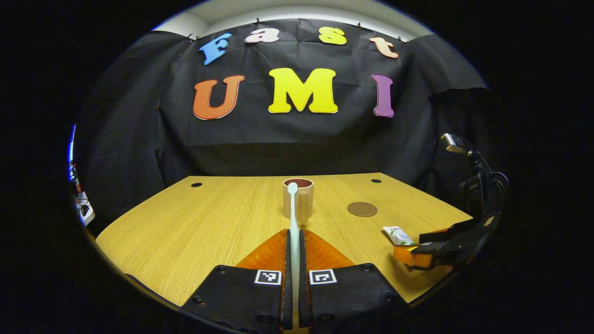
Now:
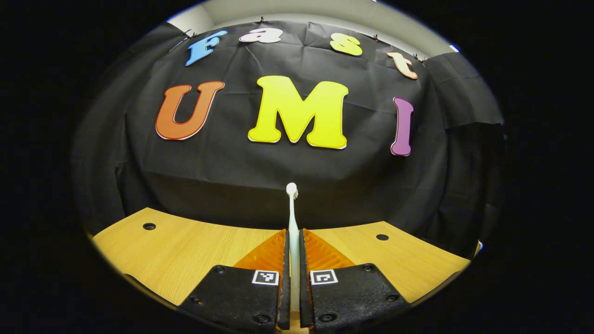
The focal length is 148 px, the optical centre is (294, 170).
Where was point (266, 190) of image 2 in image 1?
[285, 144]
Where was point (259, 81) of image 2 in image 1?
[270, 73]
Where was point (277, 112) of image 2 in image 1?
[286, 93]
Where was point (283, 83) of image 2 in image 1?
[287, 72]
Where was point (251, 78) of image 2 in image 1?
[263, 71]
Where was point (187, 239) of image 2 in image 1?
[230, 183]
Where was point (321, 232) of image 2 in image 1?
[327, 175]
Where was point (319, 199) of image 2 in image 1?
[323, 150]
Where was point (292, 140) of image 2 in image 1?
[299, 109]
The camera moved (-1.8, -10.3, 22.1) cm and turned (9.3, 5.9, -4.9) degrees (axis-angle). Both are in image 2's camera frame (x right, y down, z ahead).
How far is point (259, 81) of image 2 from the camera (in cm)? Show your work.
Same point in image 1: (270, 73)
Lens distortion: too large to triangulate
Estimated depth ~ 45.6 cm
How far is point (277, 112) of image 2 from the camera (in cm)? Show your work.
Same point in image 1: (286, 93)
Lens distortion: too large to triangulate
Estimated depth ~ 47.4 cm
